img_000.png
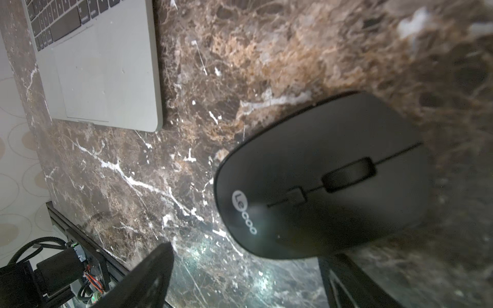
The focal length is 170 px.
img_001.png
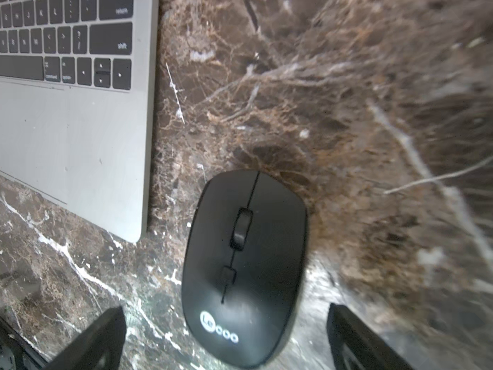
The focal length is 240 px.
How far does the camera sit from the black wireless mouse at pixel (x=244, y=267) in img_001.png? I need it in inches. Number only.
4.1

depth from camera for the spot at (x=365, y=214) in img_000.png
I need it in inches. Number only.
2.5

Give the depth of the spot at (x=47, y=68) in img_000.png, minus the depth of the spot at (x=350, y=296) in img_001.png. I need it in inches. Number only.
5.5

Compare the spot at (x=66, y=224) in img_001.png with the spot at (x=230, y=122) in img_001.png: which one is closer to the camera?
spot at (x=230, y=122) in img_001.png

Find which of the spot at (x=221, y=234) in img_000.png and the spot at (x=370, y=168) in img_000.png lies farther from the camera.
spot at (x=221, y=234) in img_000.png

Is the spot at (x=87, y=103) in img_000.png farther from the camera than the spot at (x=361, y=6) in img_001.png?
yep

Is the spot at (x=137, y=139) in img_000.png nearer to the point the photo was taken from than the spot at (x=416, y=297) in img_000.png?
nope

